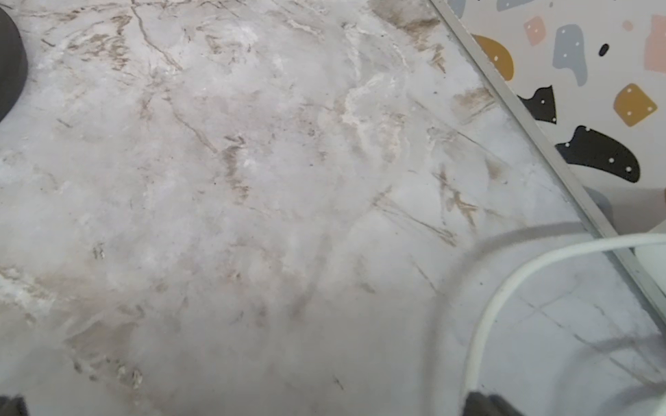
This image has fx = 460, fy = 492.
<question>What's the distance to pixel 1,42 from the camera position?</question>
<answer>7.1 in</answer>
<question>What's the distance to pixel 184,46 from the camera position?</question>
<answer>9.4 in</answer>
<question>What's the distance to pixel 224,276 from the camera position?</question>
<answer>7.0 in</answer>
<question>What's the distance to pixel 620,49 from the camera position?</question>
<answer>12.2 in</answer>
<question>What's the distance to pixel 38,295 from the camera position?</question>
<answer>5.9 in</answer>
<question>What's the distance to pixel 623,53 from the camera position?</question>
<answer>12.2 in</answer>
